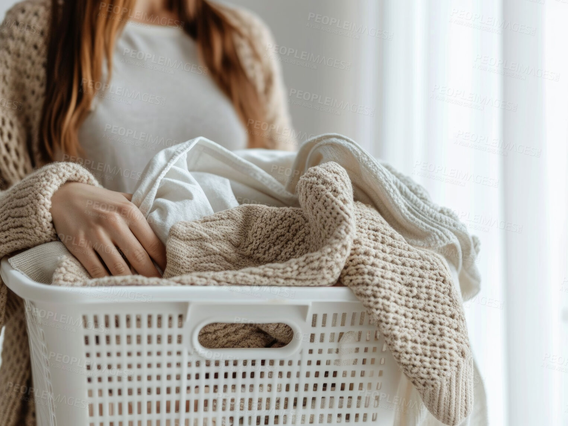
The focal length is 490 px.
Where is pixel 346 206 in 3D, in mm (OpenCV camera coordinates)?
(58, -6, 459)

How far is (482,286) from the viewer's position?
83 centimetres

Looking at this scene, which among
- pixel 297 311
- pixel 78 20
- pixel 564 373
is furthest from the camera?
pixel 78 20

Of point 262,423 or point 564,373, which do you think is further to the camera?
point 564,373

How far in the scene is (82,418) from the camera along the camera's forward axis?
460 mm

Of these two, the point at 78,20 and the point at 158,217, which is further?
the point at 78,20

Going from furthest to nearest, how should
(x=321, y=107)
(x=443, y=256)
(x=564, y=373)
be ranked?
(x=321, y=107) > (x=564, y=373) > (x=443, y=256)

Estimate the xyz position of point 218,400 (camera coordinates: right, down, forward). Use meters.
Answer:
(-0.06, 0.18, 0.47)

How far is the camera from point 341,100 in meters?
1.49

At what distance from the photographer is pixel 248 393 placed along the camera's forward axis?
47 cm

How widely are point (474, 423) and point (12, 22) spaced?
891 mm

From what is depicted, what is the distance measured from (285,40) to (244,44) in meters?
0.53

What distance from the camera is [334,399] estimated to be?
1.63 ft

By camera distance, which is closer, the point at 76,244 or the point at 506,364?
the point at 76,244

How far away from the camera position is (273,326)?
0.48m

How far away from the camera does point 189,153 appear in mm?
608

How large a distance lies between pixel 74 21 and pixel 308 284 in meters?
0.68

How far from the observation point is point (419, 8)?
1075 millimetres

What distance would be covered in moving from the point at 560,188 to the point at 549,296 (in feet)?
0.52

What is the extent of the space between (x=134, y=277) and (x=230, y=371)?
0.43 ft

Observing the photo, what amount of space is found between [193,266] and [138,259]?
67mm

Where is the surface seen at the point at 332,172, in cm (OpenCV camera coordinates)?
(5, -4, 49)

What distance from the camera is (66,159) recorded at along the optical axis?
2.68 feet
